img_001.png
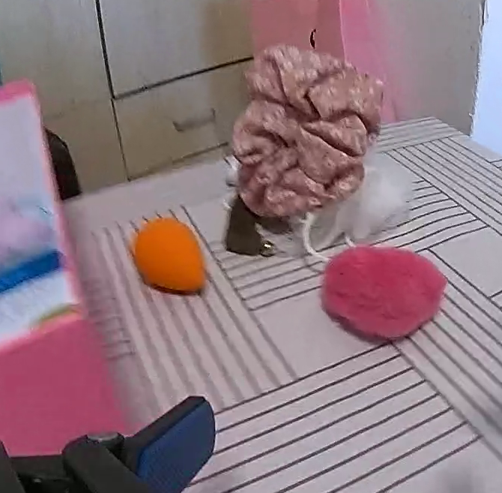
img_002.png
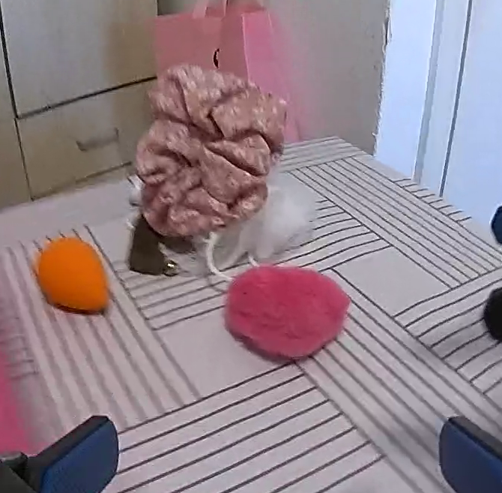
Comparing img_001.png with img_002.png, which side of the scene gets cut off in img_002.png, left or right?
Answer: left
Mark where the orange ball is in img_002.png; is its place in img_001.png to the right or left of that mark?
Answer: right
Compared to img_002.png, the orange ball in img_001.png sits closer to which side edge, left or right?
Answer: right
